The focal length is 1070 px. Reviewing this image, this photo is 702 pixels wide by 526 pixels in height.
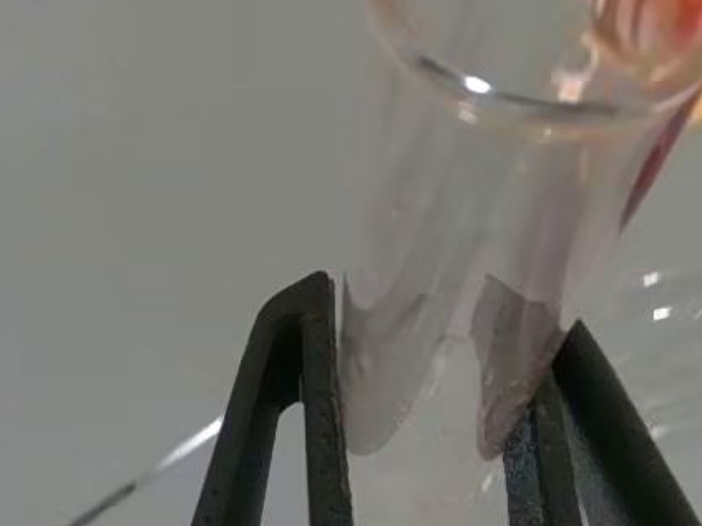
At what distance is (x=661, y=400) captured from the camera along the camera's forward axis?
415 mm

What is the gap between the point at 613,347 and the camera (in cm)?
41.4

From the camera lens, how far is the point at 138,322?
1.396ft

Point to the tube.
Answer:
(513, 97)

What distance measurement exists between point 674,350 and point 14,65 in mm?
278

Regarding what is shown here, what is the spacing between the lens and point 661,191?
0.41m

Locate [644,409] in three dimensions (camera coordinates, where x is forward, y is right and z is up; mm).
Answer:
(416, 114, -57)

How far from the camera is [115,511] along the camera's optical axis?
0.43 m

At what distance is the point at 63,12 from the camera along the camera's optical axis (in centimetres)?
41.8

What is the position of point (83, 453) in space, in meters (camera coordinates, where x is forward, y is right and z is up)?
(0.430, -0.109, -0.078)

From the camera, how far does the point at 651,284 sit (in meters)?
0.41

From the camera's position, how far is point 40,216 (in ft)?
1.39
